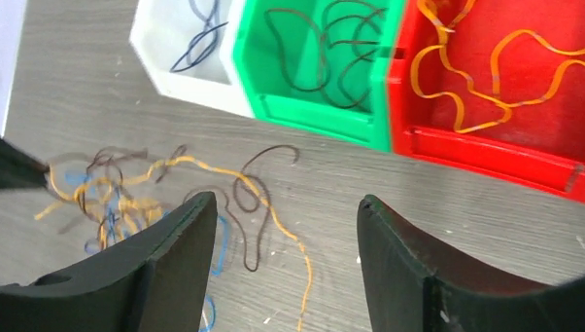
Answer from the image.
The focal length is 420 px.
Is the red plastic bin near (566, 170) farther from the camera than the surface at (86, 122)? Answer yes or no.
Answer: No
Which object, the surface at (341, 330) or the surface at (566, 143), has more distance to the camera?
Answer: The surface at (341, 330).
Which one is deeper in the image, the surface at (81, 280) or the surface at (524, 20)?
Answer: The surface at (524, 20) is the more distant one.
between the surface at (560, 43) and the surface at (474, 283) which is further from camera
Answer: The surface at (560, 43), by depth.
